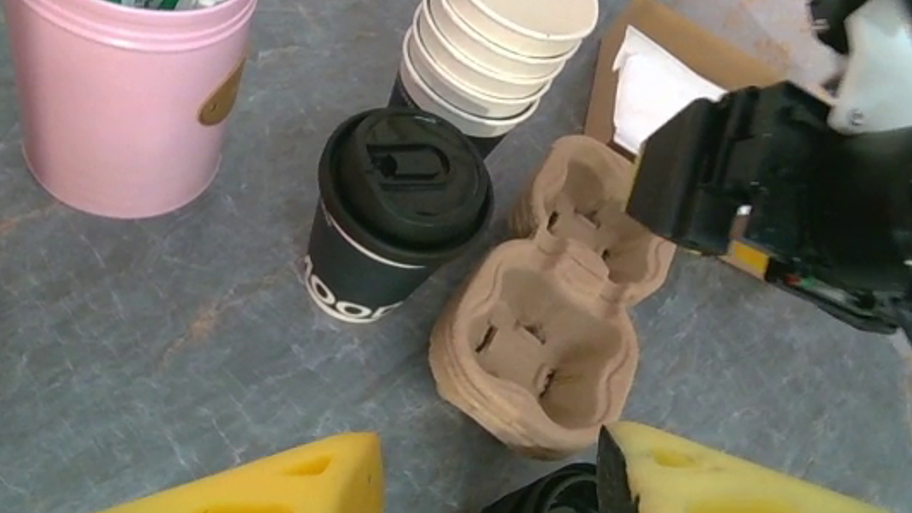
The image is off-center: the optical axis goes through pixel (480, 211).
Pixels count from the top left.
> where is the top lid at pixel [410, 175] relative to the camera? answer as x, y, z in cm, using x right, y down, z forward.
(-3.3, -1.7, 31.9)
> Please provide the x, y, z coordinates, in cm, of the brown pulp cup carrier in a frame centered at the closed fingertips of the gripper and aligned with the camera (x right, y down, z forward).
(3.2, 4.2, 31.3)
